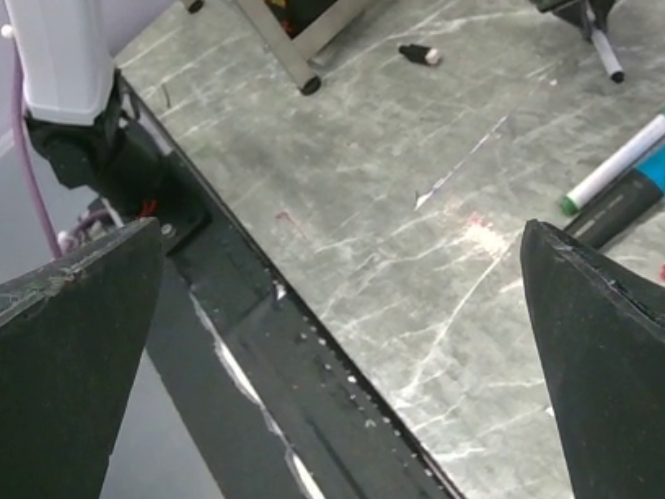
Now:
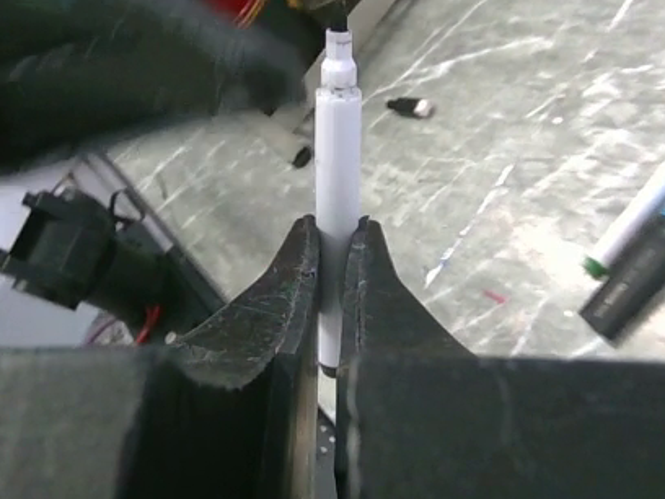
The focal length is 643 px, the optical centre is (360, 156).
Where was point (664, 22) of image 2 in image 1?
[660, 12]
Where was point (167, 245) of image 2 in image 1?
[167, 149]
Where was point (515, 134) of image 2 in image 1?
[514, 90]
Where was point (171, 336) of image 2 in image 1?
[168, 228]
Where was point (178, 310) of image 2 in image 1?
[176, 207]
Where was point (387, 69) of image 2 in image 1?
[402, 18]
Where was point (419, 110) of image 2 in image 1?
[429, 57]
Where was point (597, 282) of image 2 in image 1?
[569, 219]
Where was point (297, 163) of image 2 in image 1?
[305, 91]
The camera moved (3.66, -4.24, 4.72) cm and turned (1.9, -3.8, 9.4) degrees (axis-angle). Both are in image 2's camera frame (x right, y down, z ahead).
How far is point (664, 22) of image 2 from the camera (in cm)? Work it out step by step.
Match in image 1: (660, 12)
Lens distortion: small
With the camera's turn undone = (660, 12) rotated by (-1.9, 3.8, -9.4) degrees = (684, -22)
Shift in y = -22 − 22 = -44 px
Pixels from centre = -22 − 156 = -178 px
Depth = (focal length × move down − pixels from centre × move ahead) / shift = (643 × (-4.24) − (-178) × 4.72) / (-44) = (-2726.32 − (-840.16)) / (-44) = -1886.16 / (-44) = 42.9 cm
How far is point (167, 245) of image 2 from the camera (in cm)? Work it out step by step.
Match in image 1: (167, 149)
Lens distortion: small
With the camera's turn undone = (167, 149) rotated by (-1.9, 3.8, -9.4) degrees = (215, 198)
Shift in x = 215 − 167 = 48 px
Pixels from centre = 215 − 360 = -145 px
Depth = (focal length × move right − pixels from centre × move ahead) / shift = (643 × 3.66 − (-145) × 4.72) / 48 = (2353.38 − (-684.4)) / 48 = 3037.78 / 48 = 63.3 cm
